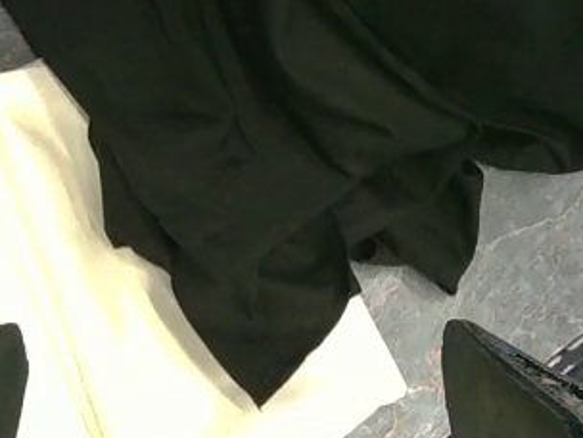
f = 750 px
Q: Depth to the spot at (194, 316), please. Use millimeters. Tell me briefly.
A: 362 millimetres or so.
Q: Which one's further back, the spot at (426, 233) or the spot at (204, 121)? Tell me briefly.
A: The spot at (426, 233) is further away.
Q: Calculate the distance from the spot at (430, 16) to the spot at (396, 410). Use millimeters. Tell me briefly.
A: It comes to 201 millimetres.
Q: Find the real distance, not the image one, between the spot at (204, 121) and the spot at (413, 379). Use millimeters. Tell me briefly.
A: approx 179 millimetres
Q: 600 millimetres — is the spot at (396, 410) closer than that to the camera?
A: Yep
